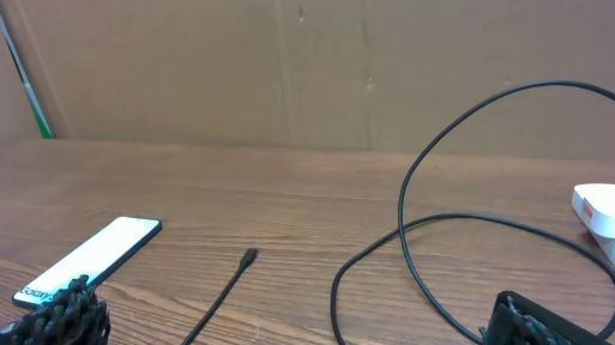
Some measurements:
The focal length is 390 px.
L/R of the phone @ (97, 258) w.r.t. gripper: Left.
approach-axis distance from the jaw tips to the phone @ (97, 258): 28.4 cm.
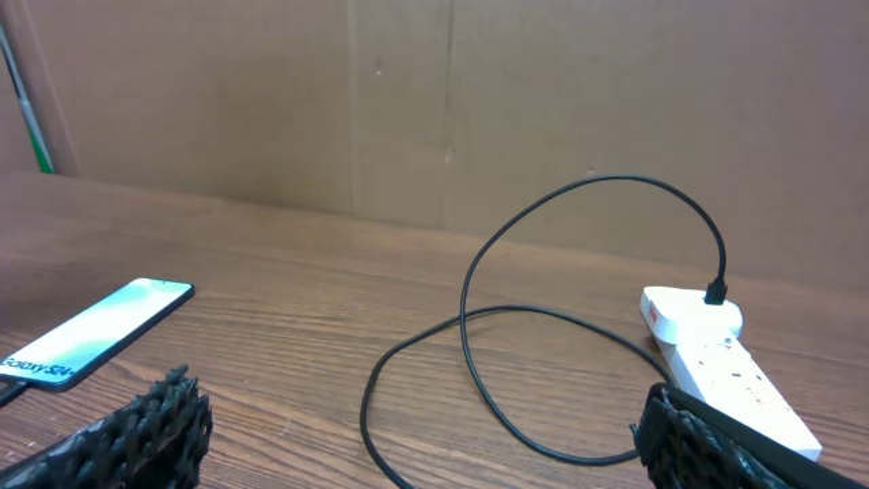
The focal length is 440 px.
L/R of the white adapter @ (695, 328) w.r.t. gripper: Right.
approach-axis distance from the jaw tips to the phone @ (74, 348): 23.0 cm.
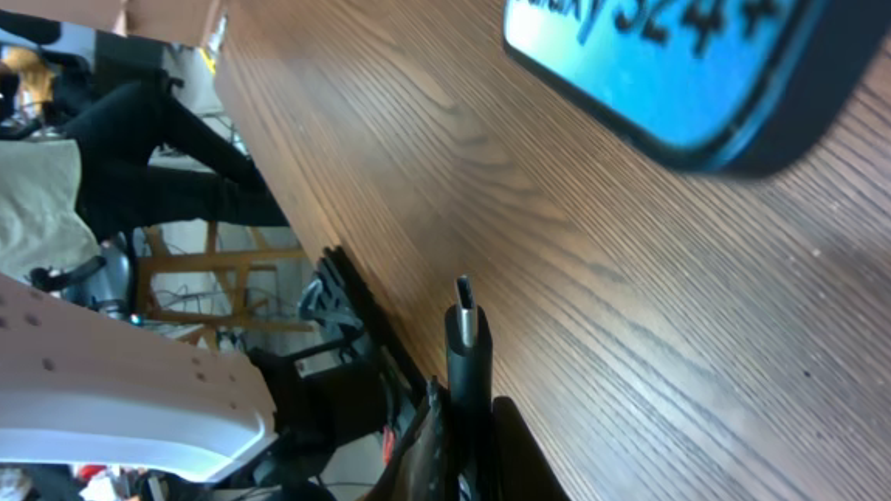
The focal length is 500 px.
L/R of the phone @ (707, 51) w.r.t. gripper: Right.
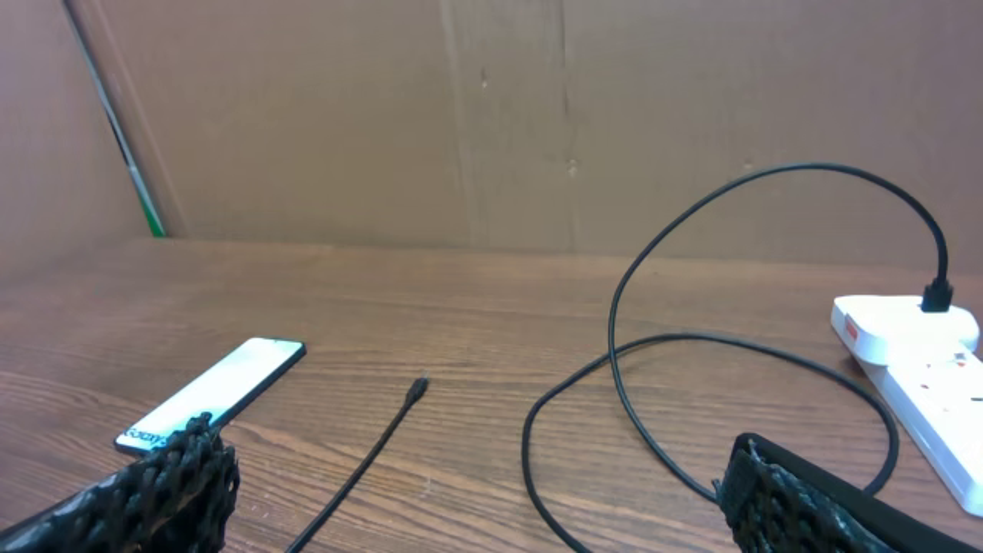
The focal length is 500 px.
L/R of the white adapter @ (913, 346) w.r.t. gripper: Right.
